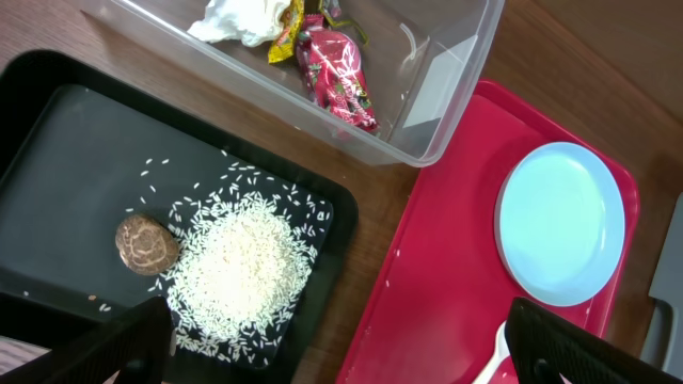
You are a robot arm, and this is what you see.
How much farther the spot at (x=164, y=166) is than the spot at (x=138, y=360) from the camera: 8.1 inches.
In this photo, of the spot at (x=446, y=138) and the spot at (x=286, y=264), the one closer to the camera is the spot at (x=446, y=138).
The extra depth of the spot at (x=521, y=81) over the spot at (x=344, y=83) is 3.9 inches.
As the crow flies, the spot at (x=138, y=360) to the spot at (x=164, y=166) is 9.3 inches.
